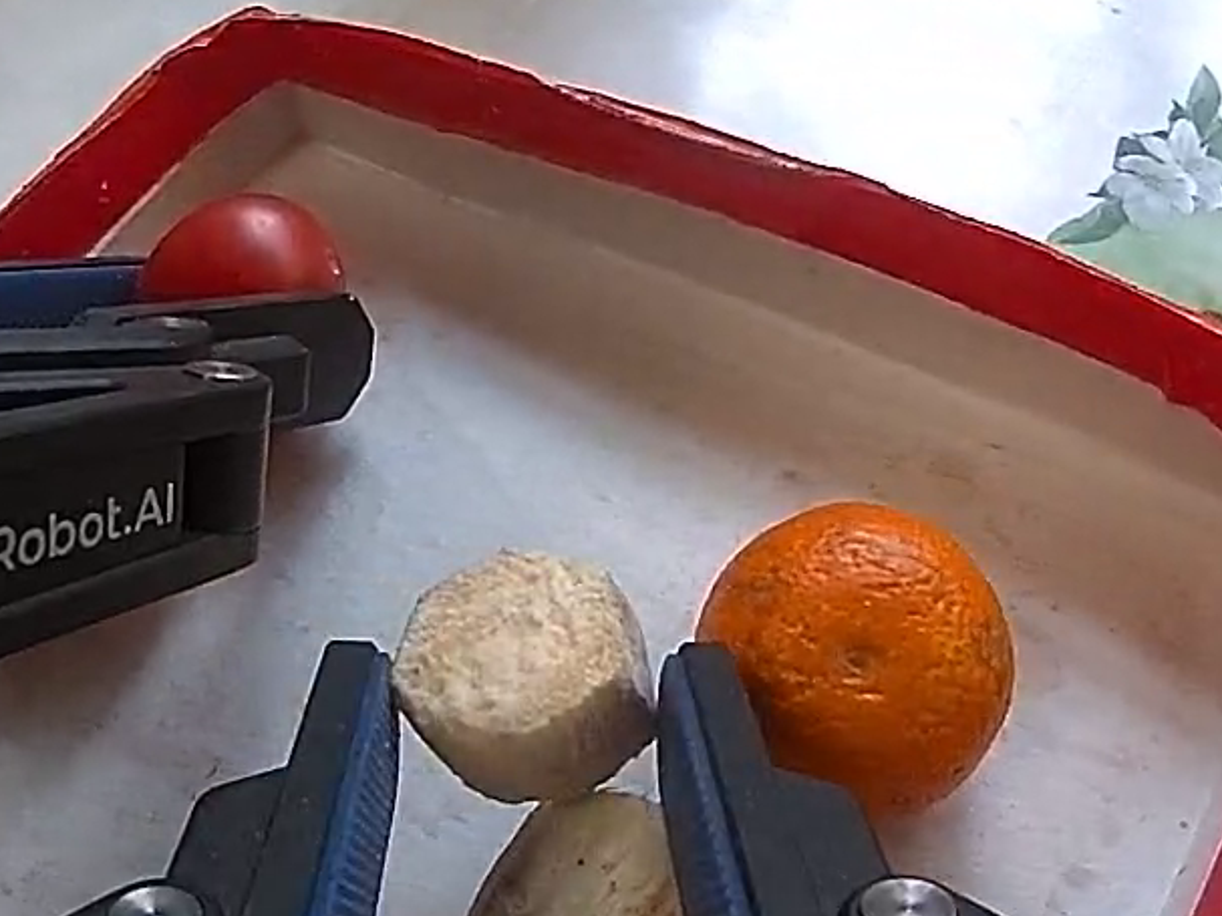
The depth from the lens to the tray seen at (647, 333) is 8 inches.
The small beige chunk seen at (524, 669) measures 1 inch across.
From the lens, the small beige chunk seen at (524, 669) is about 5 inches away.
